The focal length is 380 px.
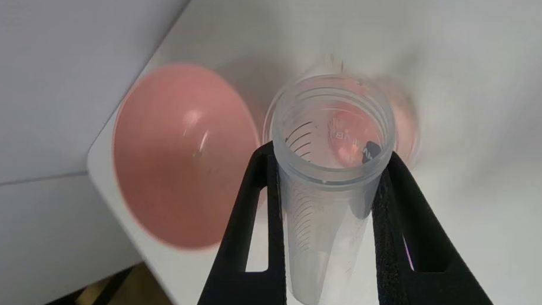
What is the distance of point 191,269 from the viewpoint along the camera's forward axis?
1.344 feet

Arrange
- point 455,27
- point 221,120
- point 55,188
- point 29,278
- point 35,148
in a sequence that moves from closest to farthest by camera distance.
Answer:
point 455,27, point 221,120, point 35,148, point 55,188, point 29,278

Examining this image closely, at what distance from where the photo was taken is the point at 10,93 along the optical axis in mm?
325

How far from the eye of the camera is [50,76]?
338 mm

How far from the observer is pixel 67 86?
35.9cm

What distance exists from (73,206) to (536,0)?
55.9 centimetres

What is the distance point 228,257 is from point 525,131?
0.262 meters

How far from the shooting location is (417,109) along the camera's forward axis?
293mm

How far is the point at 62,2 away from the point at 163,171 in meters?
0.158

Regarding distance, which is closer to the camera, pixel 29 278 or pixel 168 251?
pixel 168 251

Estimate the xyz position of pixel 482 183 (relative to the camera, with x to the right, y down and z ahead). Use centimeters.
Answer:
(15.9, 2.3, 27.4)

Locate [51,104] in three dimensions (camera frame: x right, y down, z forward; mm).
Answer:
(-202, -44, 363)

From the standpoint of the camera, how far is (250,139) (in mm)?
346

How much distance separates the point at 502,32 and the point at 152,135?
296 mm

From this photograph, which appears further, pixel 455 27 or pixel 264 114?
pixel 264 114

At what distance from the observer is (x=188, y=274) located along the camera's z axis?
412 mm

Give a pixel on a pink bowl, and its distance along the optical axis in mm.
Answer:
[183,154], 375 mm

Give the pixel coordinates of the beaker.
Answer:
(407, 121)

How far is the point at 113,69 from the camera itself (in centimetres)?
38.3
